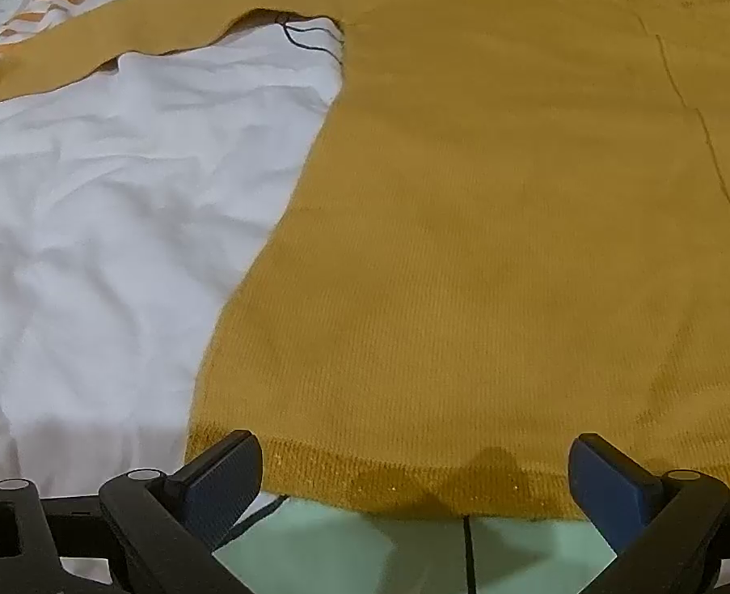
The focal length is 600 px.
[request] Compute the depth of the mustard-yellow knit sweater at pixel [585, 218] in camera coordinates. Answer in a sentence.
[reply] The mustard-yellow knit sweater at pixel [585, 218] sits about 23.2 centimeters away.
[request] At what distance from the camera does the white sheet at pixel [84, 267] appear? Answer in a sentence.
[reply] The white sheet at pixel [84, 267] sits about 24.5 centimeters away.
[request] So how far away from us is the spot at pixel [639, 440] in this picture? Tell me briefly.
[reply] About 17.1 centimeters.
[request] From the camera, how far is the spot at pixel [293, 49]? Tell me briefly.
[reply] Close to 34.4 centimeters.
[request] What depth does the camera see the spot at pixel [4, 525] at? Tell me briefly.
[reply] 8.1 centimeters or so.
